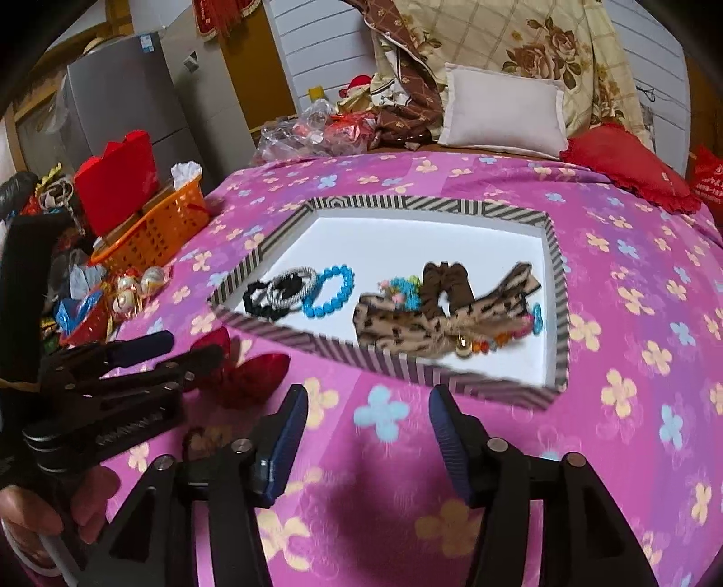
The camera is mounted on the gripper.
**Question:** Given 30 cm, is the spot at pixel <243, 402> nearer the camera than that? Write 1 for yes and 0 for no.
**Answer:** 1

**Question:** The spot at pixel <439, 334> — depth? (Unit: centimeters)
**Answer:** Roughly 19.3 cm

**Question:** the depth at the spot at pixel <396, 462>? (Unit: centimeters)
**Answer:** Roughly 16.2 cm

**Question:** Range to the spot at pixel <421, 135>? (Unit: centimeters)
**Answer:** Roughly 71.2 cm

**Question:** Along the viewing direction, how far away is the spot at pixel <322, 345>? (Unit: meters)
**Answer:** Roughly 0.206 m

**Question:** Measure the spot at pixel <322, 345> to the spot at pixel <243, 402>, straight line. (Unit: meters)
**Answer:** Roughly 0.081 m

